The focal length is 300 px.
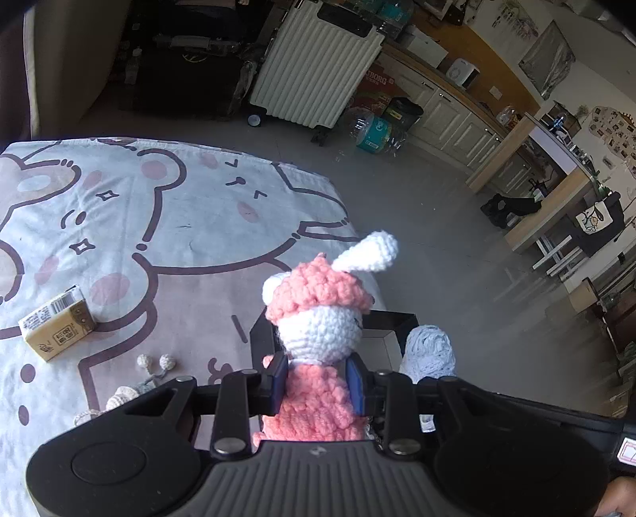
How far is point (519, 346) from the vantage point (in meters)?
0.957

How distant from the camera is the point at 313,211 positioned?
1.650ft

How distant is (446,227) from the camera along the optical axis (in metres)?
1.179

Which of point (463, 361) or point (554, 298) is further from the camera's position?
point (554, 298)

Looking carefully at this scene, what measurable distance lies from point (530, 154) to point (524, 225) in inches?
46.76

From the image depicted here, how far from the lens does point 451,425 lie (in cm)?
7.0

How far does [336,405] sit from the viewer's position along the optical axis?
4.89 inches

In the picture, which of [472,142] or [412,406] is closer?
[412,406]

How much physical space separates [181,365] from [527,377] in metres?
1.139

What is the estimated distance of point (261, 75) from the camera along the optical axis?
79.9 cm

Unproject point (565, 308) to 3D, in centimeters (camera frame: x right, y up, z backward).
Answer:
(189.5, -13.3, -166.2)

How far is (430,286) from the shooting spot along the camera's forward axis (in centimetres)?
85.8

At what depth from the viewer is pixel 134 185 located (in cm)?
36.1

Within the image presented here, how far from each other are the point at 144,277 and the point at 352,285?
0.877 feet

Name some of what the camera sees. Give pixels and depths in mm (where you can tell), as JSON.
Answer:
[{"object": "crocheted bunny", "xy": [318, 318], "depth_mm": 131}, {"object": "cartoon-printed bed cover", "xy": [179, 199], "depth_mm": 385}, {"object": "small carton", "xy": [56, 322]}]

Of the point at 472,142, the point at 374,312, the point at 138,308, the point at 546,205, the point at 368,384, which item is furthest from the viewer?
the point at 472,142

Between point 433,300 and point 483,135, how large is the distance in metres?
1.684

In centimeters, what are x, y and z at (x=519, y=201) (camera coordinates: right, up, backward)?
(124.2, 54.2, -144.6)
